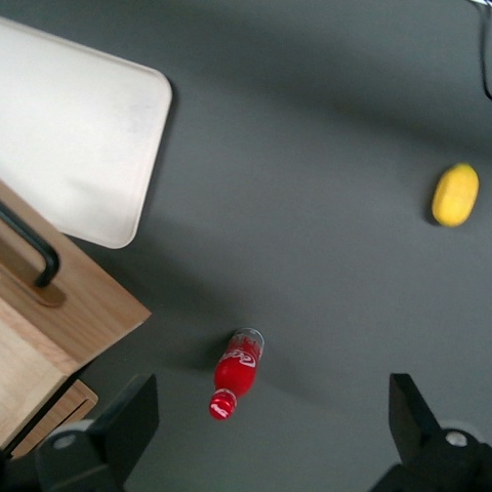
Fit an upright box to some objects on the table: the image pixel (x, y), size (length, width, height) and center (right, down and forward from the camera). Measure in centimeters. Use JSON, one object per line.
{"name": "red soda bottle", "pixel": [235, 373], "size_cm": [4.9, 4.1, 18.9], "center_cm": [-0.8, 15.7, 53.6]}
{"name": "yellow lemon", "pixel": [454, 198], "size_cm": [8.6, 5.0, 5.0], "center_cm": [28.7, -7.2, 52.6]}

